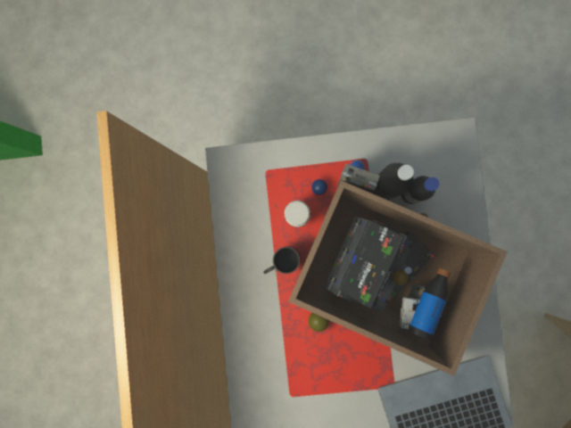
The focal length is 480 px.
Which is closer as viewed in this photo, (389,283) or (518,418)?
(389,283)

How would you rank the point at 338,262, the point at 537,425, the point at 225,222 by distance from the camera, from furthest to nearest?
the point at 537,425 → the point at 225,222 → the point at 338,262

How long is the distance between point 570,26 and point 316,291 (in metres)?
1.575

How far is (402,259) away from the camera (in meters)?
1.215

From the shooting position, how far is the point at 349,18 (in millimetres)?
1984

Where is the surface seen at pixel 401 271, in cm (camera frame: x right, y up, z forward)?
(29.0, -14.3, 118.5)

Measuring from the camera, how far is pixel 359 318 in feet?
3.991

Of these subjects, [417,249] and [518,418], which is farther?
[518,418]

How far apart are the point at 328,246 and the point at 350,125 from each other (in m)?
0.820

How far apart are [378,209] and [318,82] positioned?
3.102 feet

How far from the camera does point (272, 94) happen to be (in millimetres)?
1989

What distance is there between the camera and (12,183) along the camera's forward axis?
6.695 feet

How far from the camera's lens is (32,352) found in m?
2.000

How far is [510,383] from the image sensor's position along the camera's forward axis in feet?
6.151

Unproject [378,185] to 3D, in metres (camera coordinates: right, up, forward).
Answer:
(0.226, 0.070, 1.157)

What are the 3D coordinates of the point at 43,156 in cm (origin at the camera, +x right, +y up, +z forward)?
(-103.6, 24.6, 203.8)

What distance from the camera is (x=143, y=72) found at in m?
2.028

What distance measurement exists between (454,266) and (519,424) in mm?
1019

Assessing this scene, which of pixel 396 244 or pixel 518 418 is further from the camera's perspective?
pixel 518 418

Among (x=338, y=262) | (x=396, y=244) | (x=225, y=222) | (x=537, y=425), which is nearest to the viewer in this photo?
(x=396, y=244)

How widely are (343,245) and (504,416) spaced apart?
0.617 m

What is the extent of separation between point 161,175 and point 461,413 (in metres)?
1.003

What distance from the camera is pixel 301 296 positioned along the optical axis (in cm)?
116.0
